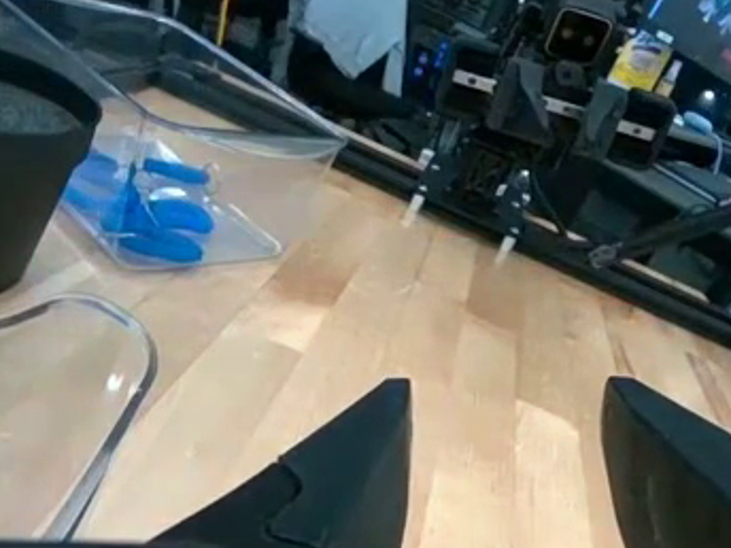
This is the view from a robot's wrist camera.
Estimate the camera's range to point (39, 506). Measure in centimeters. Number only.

27.9

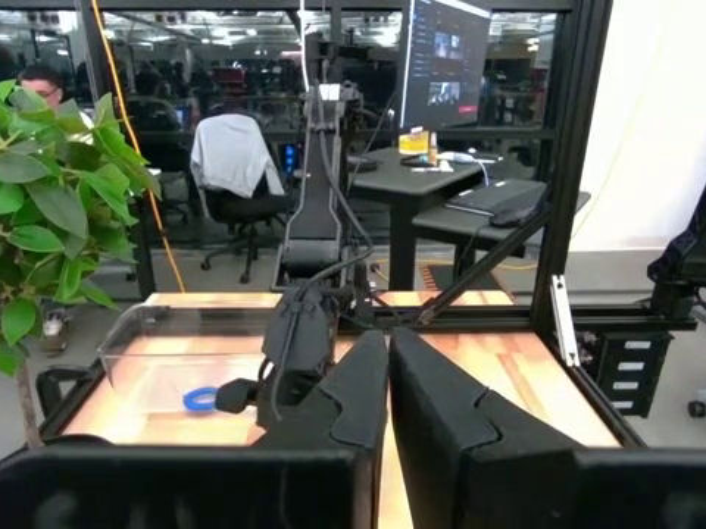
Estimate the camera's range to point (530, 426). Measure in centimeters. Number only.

6.3

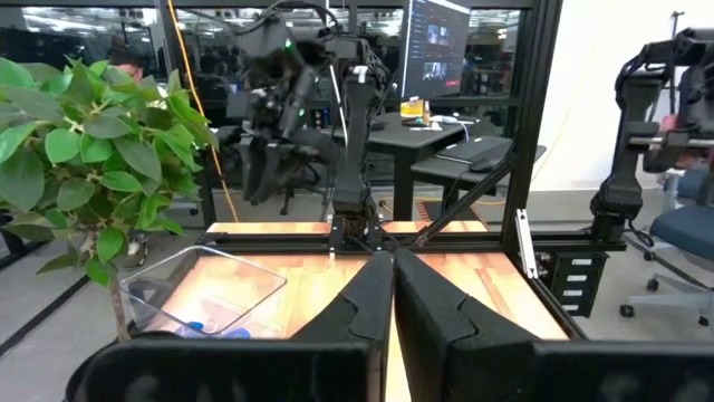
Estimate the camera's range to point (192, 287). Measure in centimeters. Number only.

72.3

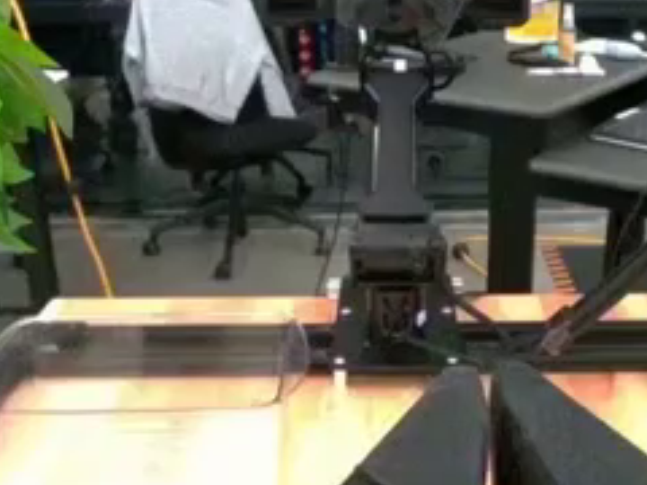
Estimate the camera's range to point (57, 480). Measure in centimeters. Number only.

71.2

